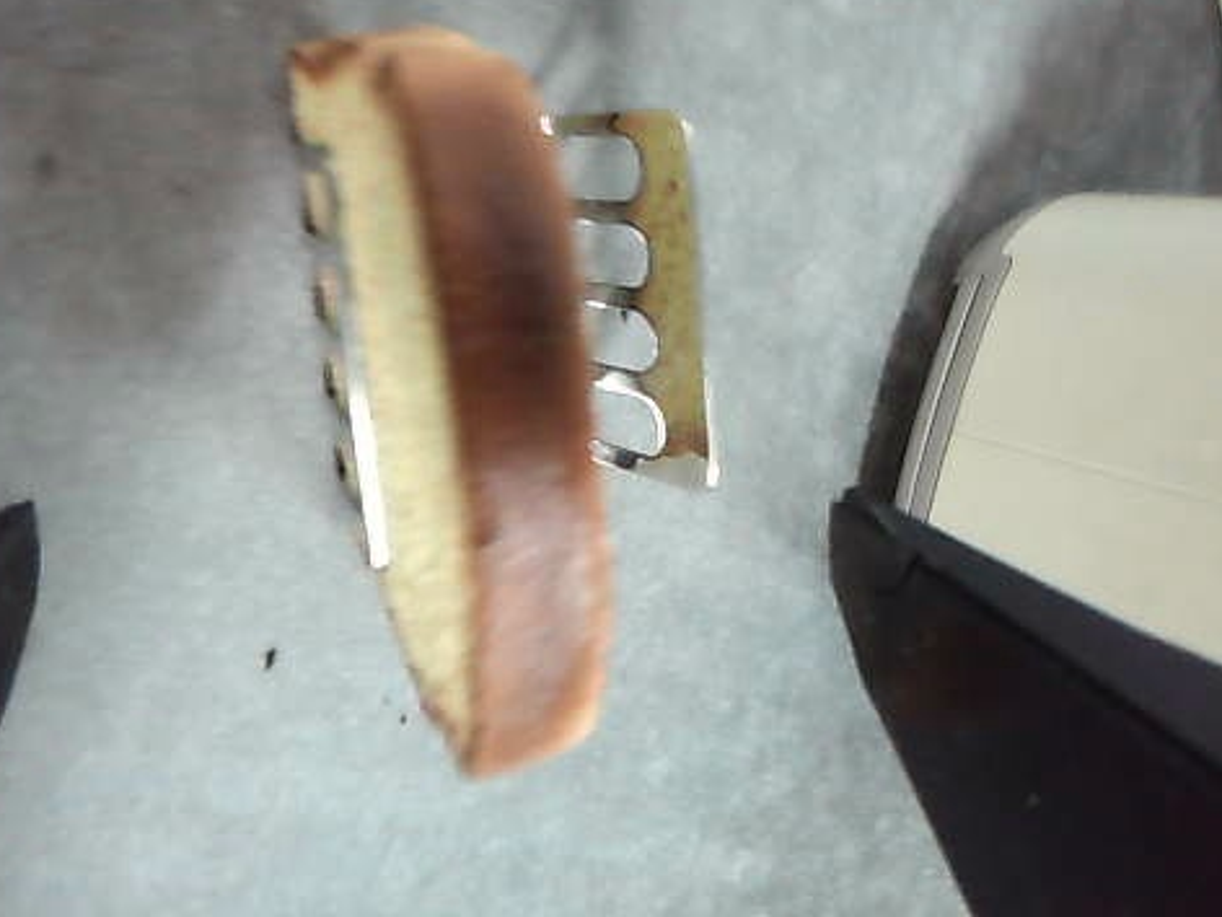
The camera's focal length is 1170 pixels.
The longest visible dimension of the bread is 9.8cm.
